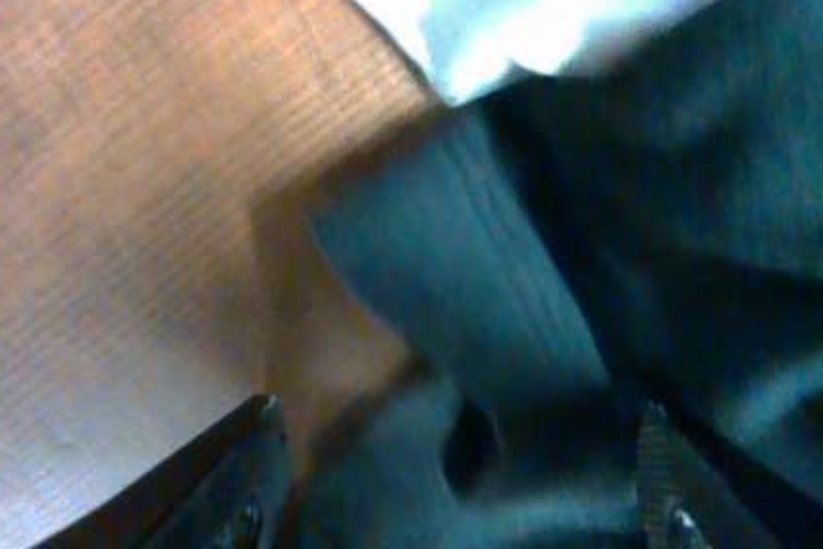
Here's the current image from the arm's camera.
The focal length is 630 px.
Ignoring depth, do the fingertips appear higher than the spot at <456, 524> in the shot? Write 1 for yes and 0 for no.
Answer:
1
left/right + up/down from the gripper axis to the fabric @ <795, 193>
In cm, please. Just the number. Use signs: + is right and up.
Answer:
[+5.4, +3.0]
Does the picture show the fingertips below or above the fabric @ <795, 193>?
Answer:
below
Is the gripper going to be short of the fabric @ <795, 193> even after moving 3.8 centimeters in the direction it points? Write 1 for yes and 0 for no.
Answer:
0
